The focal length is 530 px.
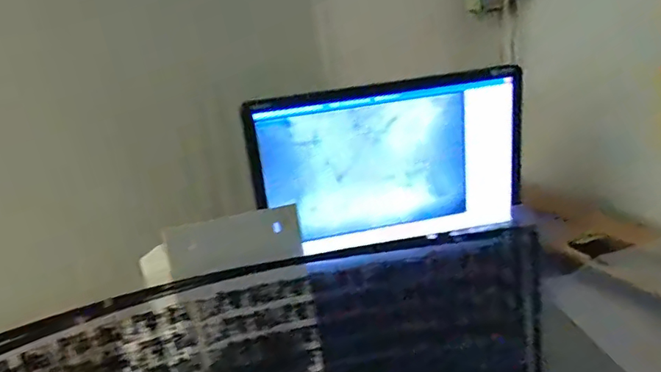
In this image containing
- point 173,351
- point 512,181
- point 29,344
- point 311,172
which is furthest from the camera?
point 512,181

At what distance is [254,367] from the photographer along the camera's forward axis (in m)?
0.325

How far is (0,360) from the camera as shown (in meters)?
0.263

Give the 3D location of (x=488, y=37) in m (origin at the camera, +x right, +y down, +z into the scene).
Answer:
(0.396, -0.370, 1.335)

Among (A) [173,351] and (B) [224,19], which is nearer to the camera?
(A) [173,351]

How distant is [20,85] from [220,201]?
0.798 ft

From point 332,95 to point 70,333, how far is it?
25.98 inches

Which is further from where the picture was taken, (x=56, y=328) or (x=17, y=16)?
(x=17, y=16)

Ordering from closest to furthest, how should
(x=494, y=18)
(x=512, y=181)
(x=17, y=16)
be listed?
1. (x=17, y=16)
2. (x=512, y=181)
3. (x=494, y=18)

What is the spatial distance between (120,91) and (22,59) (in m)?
0.102

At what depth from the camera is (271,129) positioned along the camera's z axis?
825mm

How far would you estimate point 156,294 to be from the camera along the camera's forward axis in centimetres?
30.1

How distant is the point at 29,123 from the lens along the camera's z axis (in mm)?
586

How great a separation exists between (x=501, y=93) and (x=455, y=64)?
55.6cm

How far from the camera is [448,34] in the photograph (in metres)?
1.390

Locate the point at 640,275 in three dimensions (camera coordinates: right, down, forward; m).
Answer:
(0.558, 0.160, 0.944)

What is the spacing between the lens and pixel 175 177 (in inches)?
24.03

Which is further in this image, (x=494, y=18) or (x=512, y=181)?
(x=494, y=18)

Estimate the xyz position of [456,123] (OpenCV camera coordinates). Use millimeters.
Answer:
(212, -104, 895)

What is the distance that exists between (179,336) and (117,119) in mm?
368

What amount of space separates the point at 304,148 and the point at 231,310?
551 mm

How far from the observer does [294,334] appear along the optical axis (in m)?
0.327

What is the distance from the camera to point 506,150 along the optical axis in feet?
3.074
